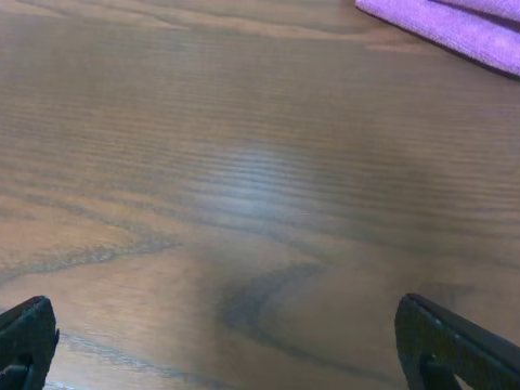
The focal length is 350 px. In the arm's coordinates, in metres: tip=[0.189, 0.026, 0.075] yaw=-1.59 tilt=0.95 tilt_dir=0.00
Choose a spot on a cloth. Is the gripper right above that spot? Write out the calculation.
Cloth: pixel (510, 33)
Where the gripper would land: (222, 354)
Gap right in the picture ≈ 0.195 m
Gap up in the picture ≈ 0.199 m
Picture right, in the arm's axes = (cos(yaw), sin(yaw)) = (cos(-1.59), sin(-1.59)) = (-0.019, -1.000)
Picture up, in the arm's axes = (-sin(yaw), cos(yaw)) = (1.000, -0.019)
Move = gap right · picture right + gap up · picture up = 0.195 · (-0.019, -1.000) + 0.199 · (1.000, -0.019) = (0.195, -0.199) m
Goal = tip + move = (0.189, 0.026) + (0.195, -0.199) = (0.384, -0.173) m
Length of the move = √(0.195² + (-0.199)²) = 0.279 m
Lined up (within 0.02 m)? 0.279 ≥ 0.02, so no
